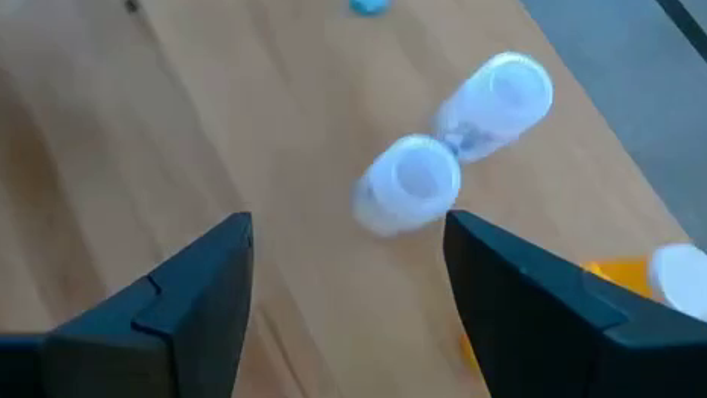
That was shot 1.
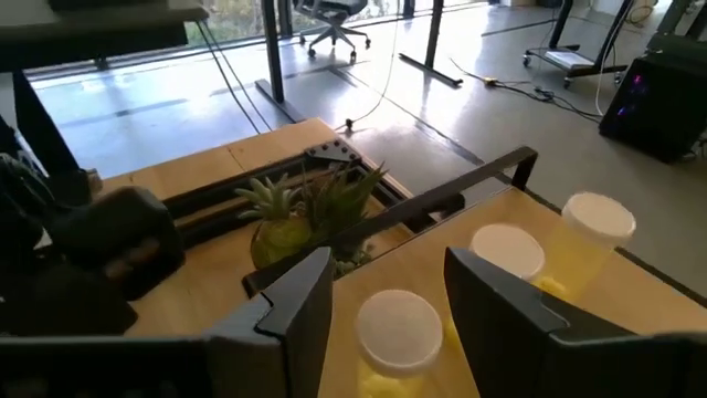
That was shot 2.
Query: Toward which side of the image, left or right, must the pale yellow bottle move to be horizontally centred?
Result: left
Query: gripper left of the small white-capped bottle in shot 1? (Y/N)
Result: Y
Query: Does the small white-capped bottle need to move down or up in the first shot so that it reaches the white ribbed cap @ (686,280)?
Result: down
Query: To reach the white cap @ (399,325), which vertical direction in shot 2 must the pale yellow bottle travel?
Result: down
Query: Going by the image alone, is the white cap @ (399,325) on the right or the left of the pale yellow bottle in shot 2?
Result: left
